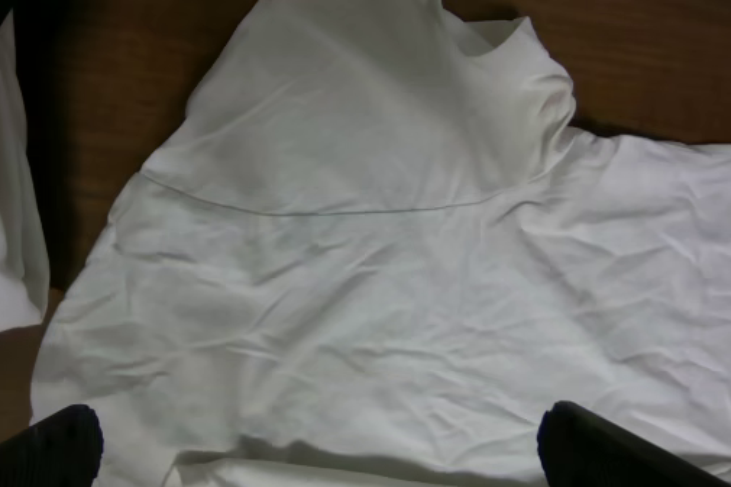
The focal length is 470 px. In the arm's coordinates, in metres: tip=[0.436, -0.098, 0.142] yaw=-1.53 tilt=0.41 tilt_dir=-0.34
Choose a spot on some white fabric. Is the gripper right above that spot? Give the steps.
White fabric: at (397, 263)
Where the gripper would land: (274, 304)
Error right in the image ≈ 0.065 m
Error up in the image ≈ 0.021 m
Image right, in the arm's axes = (cos(yaw), sin(yaw)) = (cos(-1.53), sin(-1.53)) = (0.041, -0.999)
Image up, in the arm's axes = (-sin(yaw), cos(yaw)) = (0.999, 0.041)
Move = error right × image right + error up × image up = 0.065 × (0.041, -0.999) + 0.021 × (0.999, 0.041) = (0.024, -0.064) m
Goal = tip + move = (0.436, -0.098) + (0.024, -0.064) = (0.460, -0.162) m
Length of the move = √(0.024² + (-0.064)²) = 0.068 m
Lined up (within 0.02 m)? 0.068 ≥ 0.02, so no
